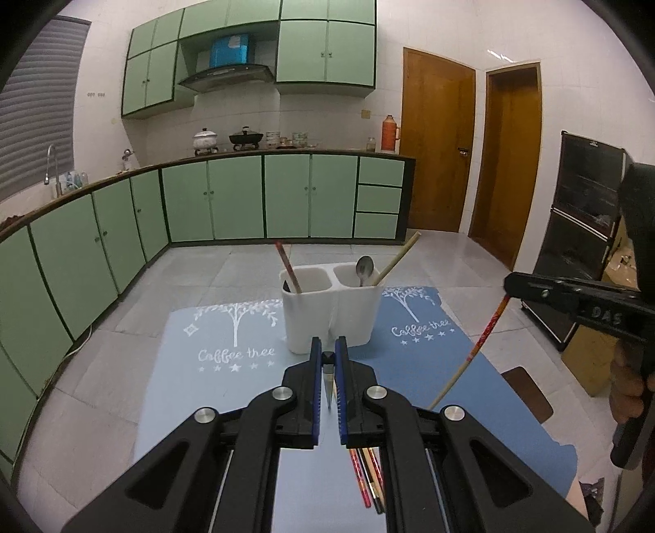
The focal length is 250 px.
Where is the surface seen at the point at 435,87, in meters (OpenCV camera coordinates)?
(1.119, -1.971, 1.856)

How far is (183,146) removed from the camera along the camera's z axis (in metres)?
2.01

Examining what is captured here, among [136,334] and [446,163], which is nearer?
[136,334]

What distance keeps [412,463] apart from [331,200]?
2.00 meters

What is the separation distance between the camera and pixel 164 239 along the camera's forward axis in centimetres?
188.0

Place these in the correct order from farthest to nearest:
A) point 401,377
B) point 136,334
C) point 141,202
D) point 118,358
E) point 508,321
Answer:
point 141,202
point 508,321
point 136,334
point 118,358
point 401,377

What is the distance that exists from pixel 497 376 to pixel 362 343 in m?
0.26

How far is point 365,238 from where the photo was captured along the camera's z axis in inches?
83.01

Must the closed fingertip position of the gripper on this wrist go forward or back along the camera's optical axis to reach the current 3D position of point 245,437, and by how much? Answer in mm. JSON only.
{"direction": "back", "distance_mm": 78}

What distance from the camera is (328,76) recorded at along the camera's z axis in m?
1.48

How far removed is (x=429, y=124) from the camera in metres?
2.08

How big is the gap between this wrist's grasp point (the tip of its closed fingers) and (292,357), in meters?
0.28

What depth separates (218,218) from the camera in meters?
1.93

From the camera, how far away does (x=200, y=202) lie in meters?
1.84

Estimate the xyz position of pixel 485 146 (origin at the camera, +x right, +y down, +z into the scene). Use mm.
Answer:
(1704, -1427, 2038)

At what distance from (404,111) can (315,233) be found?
5.103 ft

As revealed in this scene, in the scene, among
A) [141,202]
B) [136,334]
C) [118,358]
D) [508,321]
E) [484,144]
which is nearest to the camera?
[118,358]

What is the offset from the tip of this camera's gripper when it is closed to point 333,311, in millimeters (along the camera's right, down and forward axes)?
(8, 12, 231)

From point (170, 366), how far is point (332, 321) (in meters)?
0.28

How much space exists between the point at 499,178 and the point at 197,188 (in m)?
2.97

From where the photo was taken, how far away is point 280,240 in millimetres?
2071

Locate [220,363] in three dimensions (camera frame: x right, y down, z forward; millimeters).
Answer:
(-171, 134, 359)

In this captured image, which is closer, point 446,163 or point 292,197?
point 292,197

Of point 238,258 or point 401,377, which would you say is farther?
point 238,258

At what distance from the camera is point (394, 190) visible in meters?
1.90

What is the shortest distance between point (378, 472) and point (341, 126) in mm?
2498

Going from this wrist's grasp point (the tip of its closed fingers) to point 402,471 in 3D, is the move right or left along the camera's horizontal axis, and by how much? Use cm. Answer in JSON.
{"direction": "right", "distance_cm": 1.7}
